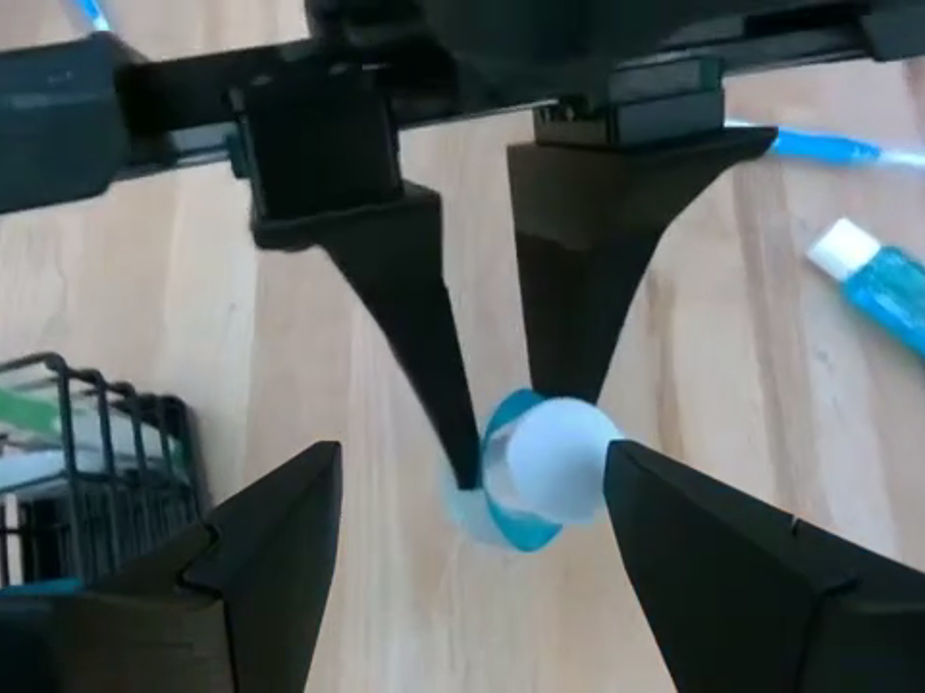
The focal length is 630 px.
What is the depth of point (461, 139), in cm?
32.0
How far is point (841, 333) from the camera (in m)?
0.283
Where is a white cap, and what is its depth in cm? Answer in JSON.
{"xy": [846, 247], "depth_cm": 27.4}
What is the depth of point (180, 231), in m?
0.316
